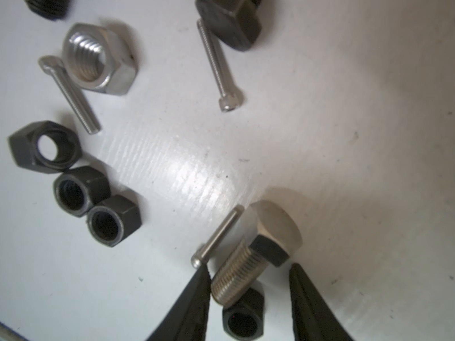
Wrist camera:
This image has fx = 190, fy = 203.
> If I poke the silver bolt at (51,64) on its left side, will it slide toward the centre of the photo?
Yes
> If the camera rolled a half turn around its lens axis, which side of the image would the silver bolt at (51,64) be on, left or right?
Right
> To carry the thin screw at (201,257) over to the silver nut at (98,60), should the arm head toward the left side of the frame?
Yes
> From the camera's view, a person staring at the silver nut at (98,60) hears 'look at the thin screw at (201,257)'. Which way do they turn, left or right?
Right
